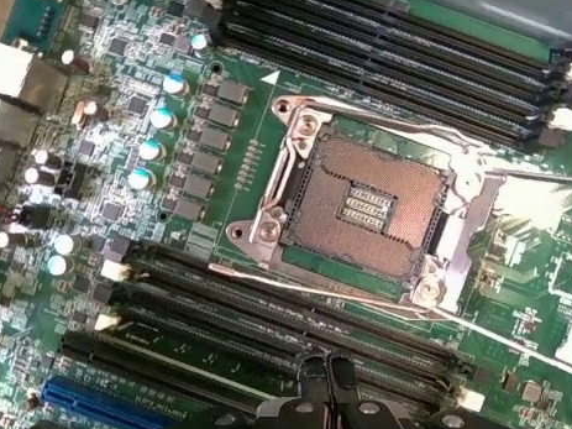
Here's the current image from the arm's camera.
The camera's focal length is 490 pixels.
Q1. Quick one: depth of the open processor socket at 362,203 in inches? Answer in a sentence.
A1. The camera is 8.0 in from the open processor socket at 362,203.

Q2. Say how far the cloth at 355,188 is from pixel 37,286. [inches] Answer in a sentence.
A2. I can't see the cloth here.

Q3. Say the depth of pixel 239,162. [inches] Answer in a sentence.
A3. That's 8.1 in.

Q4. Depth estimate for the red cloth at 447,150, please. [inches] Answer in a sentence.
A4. I'd need a view that shows the red cloth, and this one doesn't.

